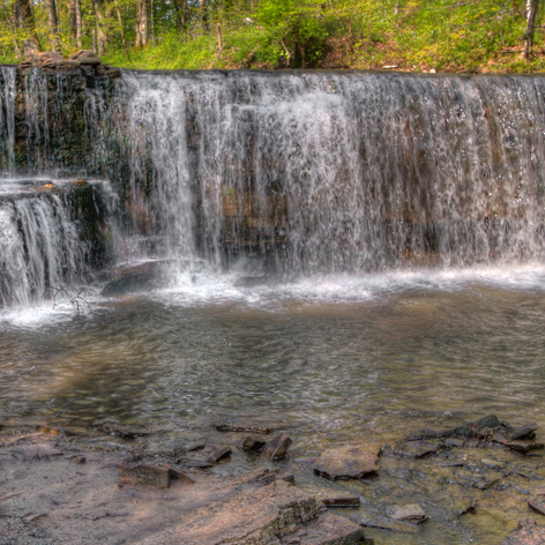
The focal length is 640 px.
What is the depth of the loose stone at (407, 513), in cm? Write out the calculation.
Endpoints: (386, 513), (425, 513)
Actual size ≈ 20.5 cm
Size in pixels = 425 − 386 = 39 px
Depth = focal length × actual size / size in pixels = 640 × 20.5 / 39 = 336.4 cm
